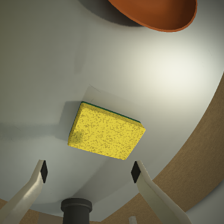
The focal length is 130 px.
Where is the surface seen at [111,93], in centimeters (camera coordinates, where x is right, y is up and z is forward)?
(0.0, 2.6, 18.8)

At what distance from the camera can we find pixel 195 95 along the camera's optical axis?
0.718ft

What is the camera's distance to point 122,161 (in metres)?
0.252

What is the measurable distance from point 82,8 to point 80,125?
155mm

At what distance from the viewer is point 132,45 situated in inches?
6.52

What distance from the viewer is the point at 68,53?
0.154m

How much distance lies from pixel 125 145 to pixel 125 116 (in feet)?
0.141

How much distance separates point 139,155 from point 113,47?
0.643ft

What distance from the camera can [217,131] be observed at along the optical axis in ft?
5.158

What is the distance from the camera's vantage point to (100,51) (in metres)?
0.162

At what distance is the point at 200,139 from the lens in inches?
60.37

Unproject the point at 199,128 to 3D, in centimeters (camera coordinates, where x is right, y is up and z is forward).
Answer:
(110.1, -16.6, 143.4)

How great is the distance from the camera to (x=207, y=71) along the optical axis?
20.3 cm

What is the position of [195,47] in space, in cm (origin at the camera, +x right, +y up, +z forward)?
(14.7, 10.7, 18.1)

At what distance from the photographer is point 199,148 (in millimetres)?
1621

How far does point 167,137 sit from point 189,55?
153 millimetres

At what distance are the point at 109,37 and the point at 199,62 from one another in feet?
0.534
